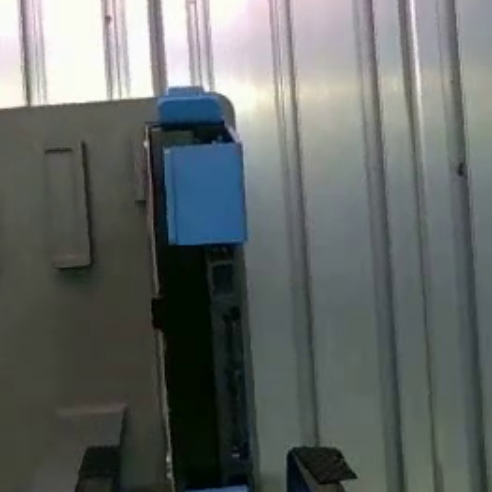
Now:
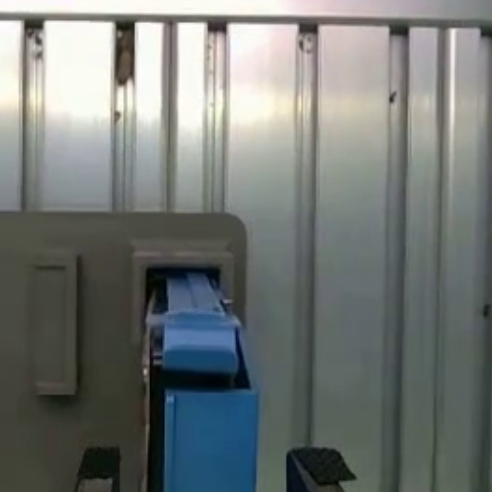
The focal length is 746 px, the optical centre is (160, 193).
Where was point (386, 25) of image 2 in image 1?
out of view
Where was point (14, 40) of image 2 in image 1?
out of view
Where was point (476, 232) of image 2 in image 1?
[443, 96]
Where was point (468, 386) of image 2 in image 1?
[449, 237]
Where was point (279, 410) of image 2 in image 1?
[278, 272]
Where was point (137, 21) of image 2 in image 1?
out of view
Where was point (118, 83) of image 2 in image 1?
out of view
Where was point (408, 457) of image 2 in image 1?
[400, 306]
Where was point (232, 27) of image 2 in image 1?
out of view
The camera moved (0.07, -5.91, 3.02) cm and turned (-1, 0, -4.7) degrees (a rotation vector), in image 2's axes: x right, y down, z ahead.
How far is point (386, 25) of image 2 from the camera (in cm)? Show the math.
Same point in image 1: out of view, so can't triangulate
Estimated depth ≈ 32.7 cm
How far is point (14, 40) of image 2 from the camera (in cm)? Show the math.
Same point in image 1: out of view, so can't triangulate
Estimated depth ≈ 32.4 cm
